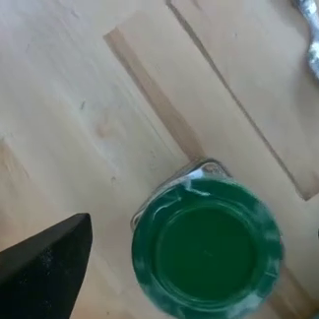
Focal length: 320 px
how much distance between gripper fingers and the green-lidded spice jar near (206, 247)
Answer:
About 1.7 centimeters.
